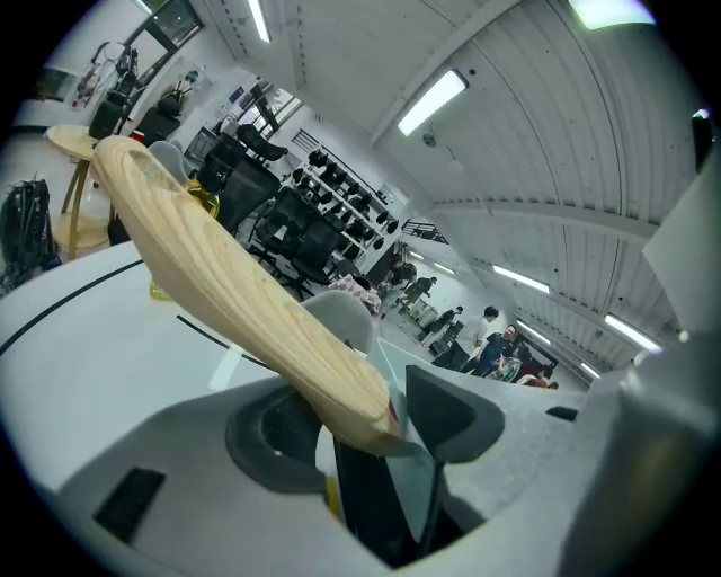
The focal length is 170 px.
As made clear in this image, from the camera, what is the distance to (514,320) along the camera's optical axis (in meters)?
3.613

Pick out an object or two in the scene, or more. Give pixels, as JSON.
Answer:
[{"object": "handle", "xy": [225, 292]}]

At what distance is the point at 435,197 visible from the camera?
321.9 centimetres

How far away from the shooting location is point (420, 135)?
193.9 centimetres

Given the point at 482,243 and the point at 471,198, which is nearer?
the point at 471,198

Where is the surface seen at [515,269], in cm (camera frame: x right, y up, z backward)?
(327.0, 33.2, -293.7)

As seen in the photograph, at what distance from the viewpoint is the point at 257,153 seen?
2.406 feet

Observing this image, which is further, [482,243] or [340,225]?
[482,243]

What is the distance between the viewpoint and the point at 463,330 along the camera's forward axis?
238.8cm

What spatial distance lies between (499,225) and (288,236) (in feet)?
10.602

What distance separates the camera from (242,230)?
2209 millimetres

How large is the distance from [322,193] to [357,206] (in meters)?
0.616

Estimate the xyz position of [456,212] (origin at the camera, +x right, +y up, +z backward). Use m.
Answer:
(1.709, 1.336, -2.747)

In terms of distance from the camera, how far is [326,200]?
250.7 cm

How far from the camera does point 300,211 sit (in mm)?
1646

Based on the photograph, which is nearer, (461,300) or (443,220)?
(443,220)

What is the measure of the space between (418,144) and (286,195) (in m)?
2.178

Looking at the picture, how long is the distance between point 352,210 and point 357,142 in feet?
5.057
